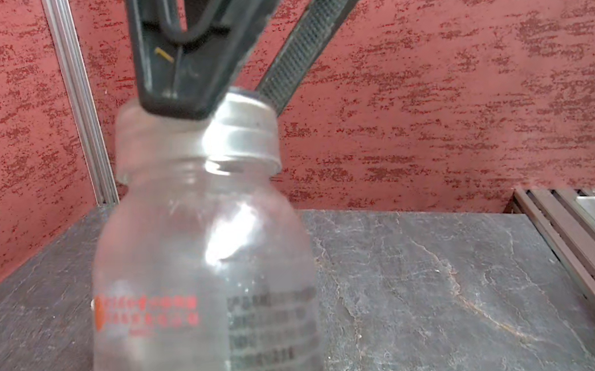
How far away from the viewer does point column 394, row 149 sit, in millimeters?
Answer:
661 millimeters.
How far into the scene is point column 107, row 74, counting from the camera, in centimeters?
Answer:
It's 67.2 centimeters away.
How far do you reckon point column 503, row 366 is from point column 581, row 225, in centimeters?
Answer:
Looks like 28.2 centimeters.
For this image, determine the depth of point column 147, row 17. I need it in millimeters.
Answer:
It's about 72 millimeters away.
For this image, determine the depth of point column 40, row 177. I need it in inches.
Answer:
I'd say 23.4 inches.
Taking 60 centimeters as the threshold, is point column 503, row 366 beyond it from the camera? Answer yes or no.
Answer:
No
